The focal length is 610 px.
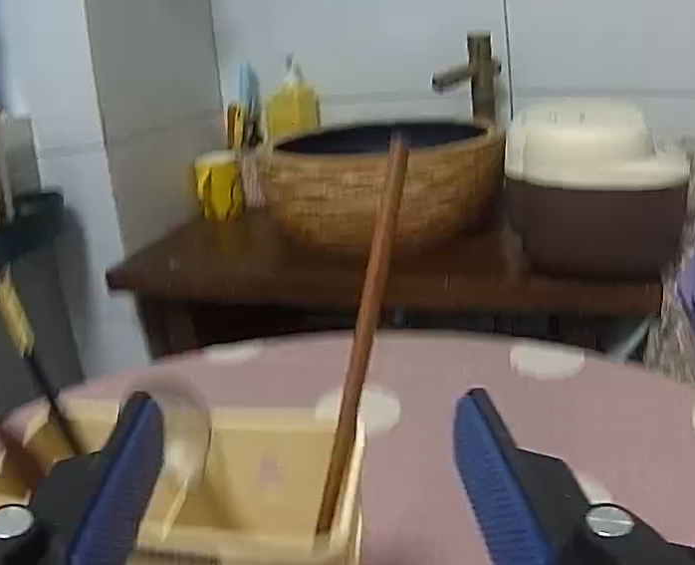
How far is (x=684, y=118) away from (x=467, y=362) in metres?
0.776

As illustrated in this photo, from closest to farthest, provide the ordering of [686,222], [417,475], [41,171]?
[417,475]
[686,222]
[41,171]

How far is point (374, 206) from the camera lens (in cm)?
77.5

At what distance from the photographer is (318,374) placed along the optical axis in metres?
0.565

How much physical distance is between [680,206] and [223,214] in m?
0.788

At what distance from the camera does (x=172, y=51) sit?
1043mm

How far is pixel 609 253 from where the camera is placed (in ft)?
2.174

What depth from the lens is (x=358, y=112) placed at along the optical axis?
1.163 meters

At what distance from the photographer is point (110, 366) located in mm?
1062

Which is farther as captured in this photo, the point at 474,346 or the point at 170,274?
the point at 170,274

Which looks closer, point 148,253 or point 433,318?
point 433,318

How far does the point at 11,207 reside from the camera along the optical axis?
0.780 m

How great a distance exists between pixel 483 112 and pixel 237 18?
0.534 m

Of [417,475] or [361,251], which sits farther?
[361,251]

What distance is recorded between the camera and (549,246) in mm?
694

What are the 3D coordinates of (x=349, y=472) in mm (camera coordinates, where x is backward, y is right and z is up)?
(-206, 1, -66)

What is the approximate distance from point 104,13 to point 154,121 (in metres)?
0.219

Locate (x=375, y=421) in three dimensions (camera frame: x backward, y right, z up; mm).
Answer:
(-492, 24, -113)

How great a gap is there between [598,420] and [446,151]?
42.6 centimetres

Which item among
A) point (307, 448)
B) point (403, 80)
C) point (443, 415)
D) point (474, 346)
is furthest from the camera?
point (403, 80)

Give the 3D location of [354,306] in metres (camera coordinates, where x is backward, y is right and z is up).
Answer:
(-0.786, 0.010, -0.031)

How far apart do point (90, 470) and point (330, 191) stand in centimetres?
70.5

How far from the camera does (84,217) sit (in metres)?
0.950
